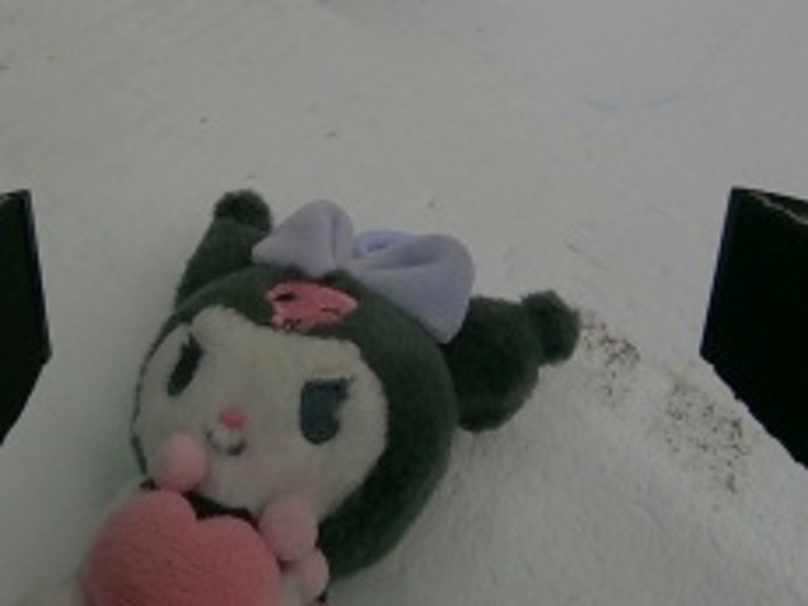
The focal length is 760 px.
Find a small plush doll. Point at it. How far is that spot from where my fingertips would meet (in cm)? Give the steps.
Where the fingertips would meet: pixel (353, 239), depth ≈ 11.2 cm
Small plush doll: pixel (334, 355), depth ≈ 13.2 cm
Forward = object depth - fingertip depth = 13.2 - 11.2 = 2.0 cm
Right of the fingertips ≈ -0.2 cm
Down from the fingertips ≈ 2.1 cm
Straight-line distance = sqrt(forward^2 + right^2 + down^2) = sqrt(2.0^2 + (-0.2)^2 + 2.1^2) = 2.9 cm
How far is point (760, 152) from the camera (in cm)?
25.3
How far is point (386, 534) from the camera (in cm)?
13.2
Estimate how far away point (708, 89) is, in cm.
27.5
